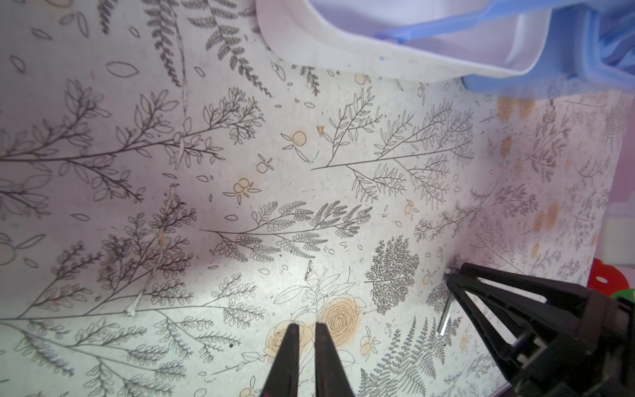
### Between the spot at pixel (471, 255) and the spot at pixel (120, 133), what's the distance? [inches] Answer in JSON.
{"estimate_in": 11.8}

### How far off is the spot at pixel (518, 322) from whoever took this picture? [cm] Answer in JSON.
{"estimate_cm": 16.8}

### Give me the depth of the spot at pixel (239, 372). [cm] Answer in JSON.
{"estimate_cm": 13.8}

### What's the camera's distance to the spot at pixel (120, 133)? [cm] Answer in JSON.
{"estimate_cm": 9.6}

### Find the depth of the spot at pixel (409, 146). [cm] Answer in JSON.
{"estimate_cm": 17.1}

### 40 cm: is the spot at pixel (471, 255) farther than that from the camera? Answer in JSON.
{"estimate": false}

